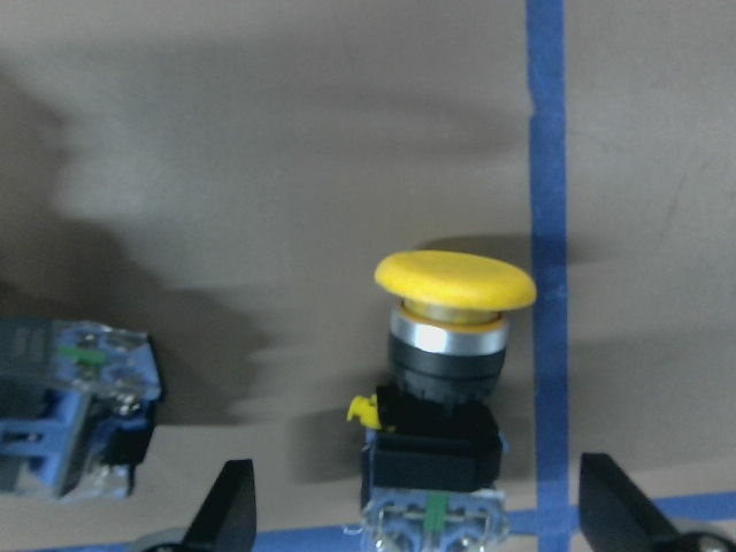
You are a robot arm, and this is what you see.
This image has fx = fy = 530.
- Which one is deeper in the image, pixel (332, 501) or pixel (691, 30)?
- Pixel (332, 501) is the more distant one.
- Which one is deeper in the image, pixel (675, 361) or pixel (465, 469)?
- Pixel (675, 361) is the more distant one.
- What's the z-distance of pixel (468, 87) from the camera? A rough figure will do.
- Depth: 15 cm.
- What is the depth value of pixel (589, 380)? A rough figure will do.
- The camera is 17 cm from pixel (589, 380).
- More than 40 cm between the camera and pixel (599, 96)?
- no
- I need the actual distance from pixel (332, 501) to pixel (675, 361), not the on-screen one. A rough figure will do.
- Approximately 12 cm.
- How far is pixel (599, 96) away from pixel (589, 380)? A rough figure will do.
- My estimate is 8 cm.
- Distance between pixel (468, 87) and pixel (465, 469) please
A rough figure will do.
- approx 10 cm
